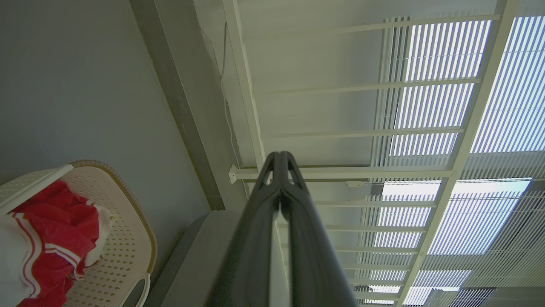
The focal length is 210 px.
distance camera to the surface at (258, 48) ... 0.876 m
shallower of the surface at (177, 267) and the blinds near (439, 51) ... the surface at (177, 267)
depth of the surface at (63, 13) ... 0.375 m
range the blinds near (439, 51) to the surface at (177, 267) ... 1.064 m
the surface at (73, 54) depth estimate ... 0.397 m
